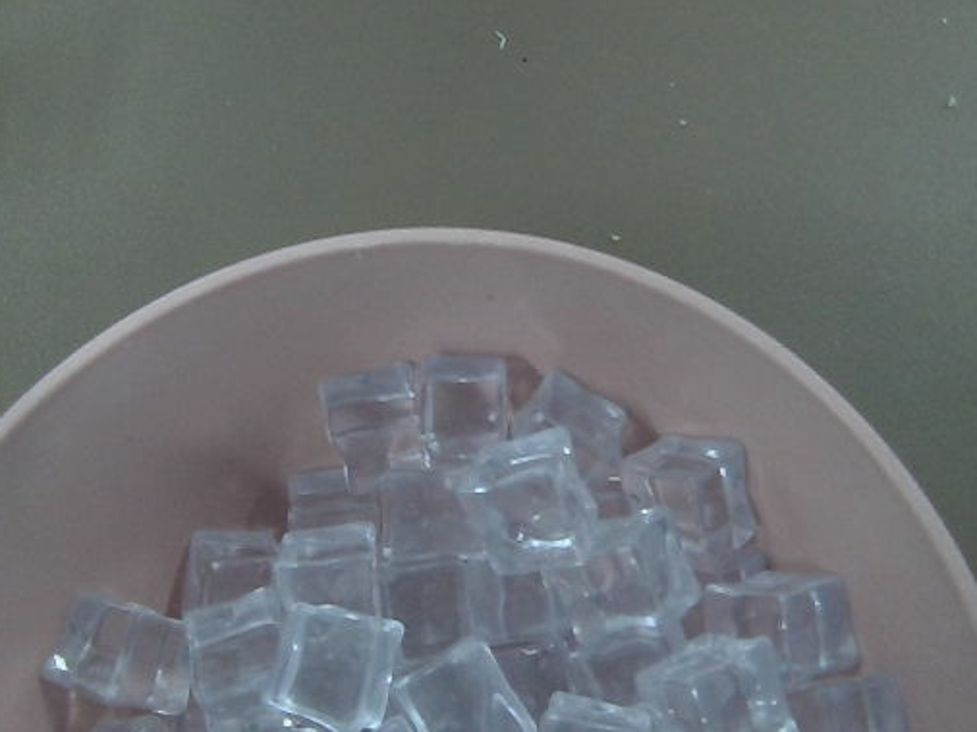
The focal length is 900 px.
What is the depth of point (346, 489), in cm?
21.3
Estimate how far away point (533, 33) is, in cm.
31.3
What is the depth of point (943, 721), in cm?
16.0
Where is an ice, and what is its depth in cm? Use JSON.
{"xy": [122, 653], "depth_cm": 19.7}
